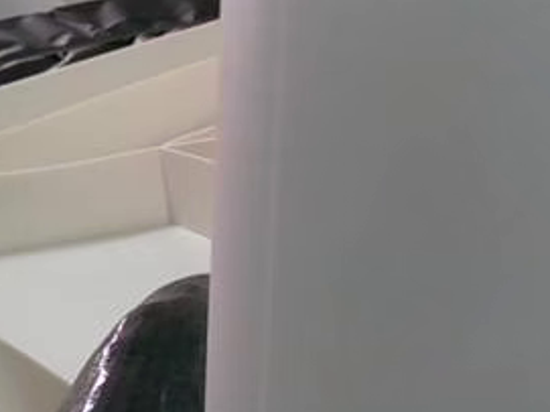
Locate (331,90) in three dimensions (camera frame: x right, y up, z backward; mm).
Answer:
(4, 8, -56)

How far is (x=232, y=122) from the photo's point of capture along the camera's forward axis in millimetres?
61

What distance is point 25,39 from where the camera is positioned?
54.5 cm

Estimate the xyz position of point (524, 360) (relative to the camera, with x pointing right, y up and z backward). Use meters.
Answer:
(0.017, -0.010, -0.054)

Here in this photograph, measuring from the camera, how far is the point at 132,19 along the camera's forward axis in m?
0.58

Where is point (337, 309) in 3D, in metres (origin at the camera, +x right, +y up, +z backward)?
(0.004, -0.007, -0.055)

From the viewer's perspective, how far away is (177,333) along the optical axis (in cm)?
6.6

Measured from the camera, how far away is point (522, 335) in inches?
2.11

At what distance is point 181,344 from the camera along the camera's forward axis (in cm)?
6.6

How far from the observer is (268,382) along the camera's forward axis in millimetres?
57

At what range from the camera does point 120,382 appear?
6.2cm

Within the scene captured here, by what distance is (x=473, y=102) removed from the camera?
54 millimetres
